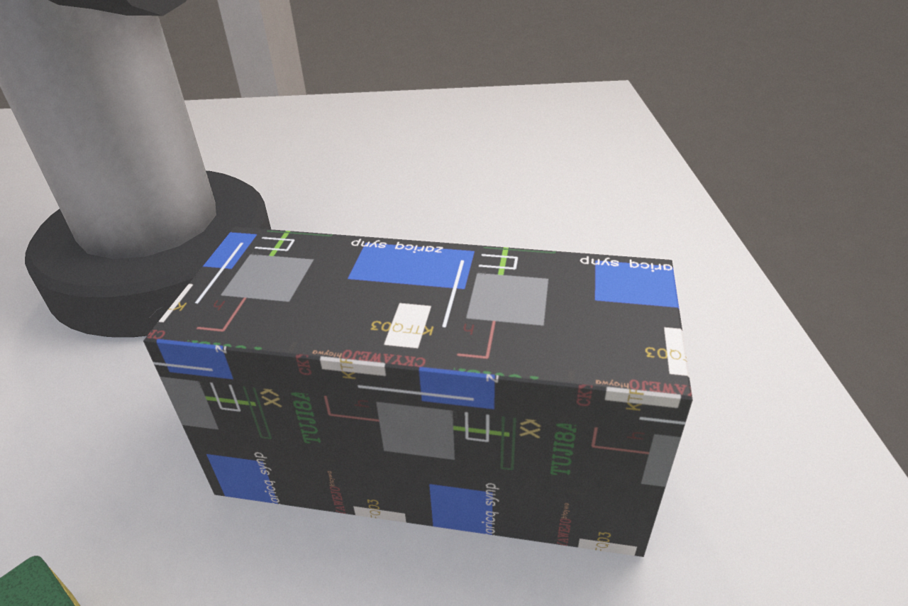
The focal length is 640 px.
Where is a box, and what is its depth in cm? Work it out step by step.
Pixel: (433, 382)
Edge pixels: (147, 335), (688, 413)
Apparent size = sqrt((688 - 147)**2 + (413 - 335)**2) = 547 px
Real size ~ 17.1 cm
Depth = focal length * real size / apparent size = 640 * 17.1 / 547 = 20.0 cm
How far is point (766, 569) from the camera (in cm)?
23.2
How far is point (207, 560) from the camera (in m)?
0.241
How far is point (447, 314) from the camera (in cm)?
21.2
